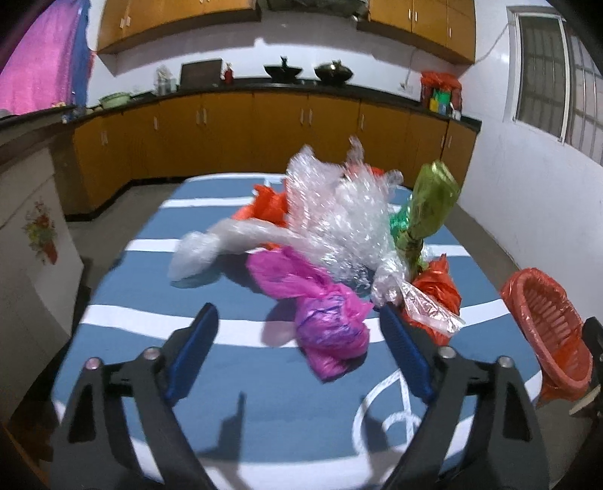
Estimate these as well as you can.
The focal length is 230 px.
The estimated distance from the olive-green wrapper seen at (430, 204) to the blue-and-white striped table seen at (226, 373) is 22.3 cm.
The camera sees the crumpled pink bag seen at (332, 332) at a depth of 16.6 cm.
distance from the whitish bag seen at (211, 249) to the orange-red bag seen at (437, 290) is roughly 23.2 cm
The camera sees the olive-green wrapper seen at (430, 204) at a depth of 17.7 cm.
